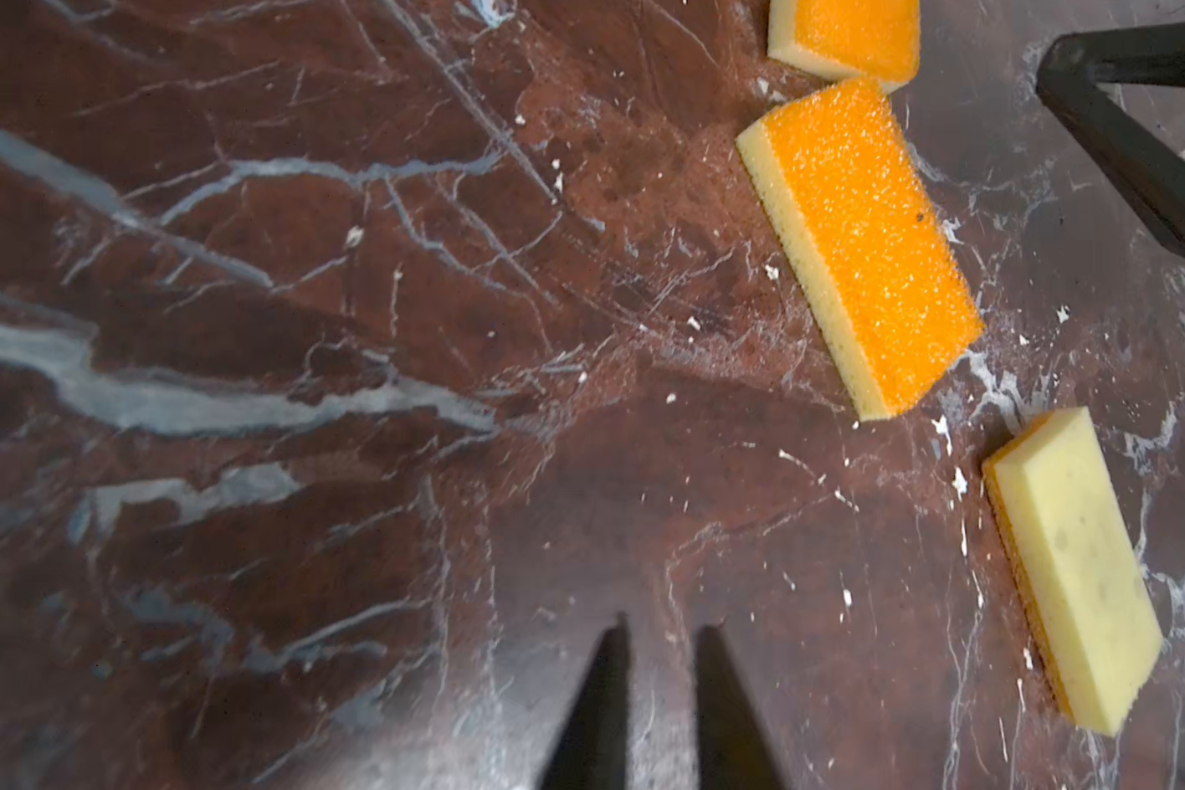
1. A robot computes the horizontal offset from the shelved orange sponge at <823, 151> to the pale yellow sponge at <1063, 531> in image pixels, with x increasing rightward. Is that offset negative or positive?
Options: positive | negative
positive
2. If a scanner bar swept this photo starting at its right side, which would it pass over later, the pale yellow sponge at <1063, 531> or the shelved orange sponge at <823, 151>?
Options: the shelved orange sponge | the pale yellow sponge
the shelved orange sponge
